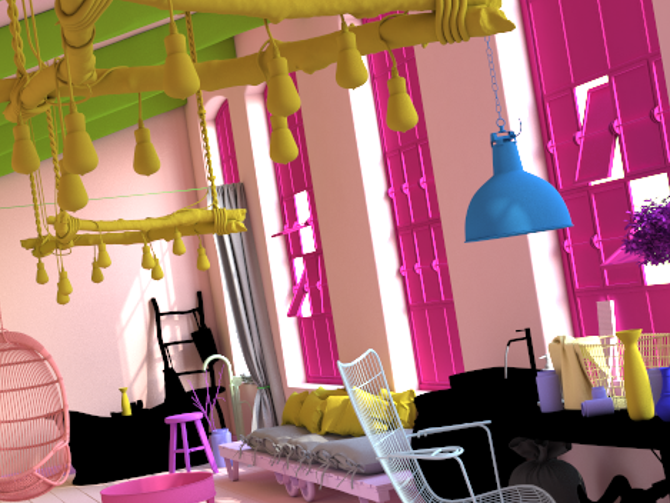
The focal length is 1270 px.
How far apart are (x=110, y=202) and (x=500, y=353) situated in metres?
6.94

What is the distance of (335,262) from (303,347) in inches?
73.3

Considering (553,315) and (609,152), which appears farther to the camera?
(553,315)

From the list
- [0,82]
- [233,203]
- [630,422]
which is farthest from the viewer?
[233,203]

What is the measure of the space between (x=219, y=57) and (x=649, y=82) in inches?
246

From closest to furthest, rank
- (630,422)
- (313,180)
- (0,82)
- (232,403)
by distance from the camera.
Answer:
1. (0,82)
2. (630,422)
3. (313,180)
4. (232,403)

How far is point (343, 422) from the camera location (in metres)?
9.40

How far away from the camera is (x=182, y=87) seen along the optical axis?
3373 millimetres

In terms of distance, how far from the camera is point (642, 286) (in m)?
6.86

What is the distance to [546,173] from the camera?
24.8ft

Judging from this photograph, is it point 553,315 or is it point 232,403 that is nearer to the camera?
point 553,315

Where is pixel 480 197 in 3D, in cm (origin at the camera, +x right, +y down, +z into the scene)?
(70, -26, 618)

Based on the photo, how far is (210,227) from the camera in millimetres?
9483

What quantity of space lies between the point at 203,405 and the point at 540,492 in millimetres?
6512

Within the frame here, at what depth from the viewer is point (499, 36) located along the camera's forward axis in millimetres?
7523

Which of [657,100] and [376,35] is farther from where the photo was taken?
[657,100]

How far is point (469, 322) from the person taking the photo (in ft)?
27.3

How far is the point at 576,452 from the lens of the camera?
287 inches

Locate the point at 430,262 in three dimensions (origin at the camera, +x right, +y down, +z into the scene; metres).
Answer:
(0.68, 0.08, 9.25)

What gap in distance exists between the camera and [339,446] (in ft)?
28.8

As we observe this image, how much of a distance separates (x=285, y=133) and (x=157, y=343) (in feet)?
32.1

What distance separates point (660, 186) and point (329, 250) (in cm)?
447

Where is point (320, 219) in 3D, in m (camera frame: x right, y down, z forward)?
(-0.12, -0.27, 10.61)
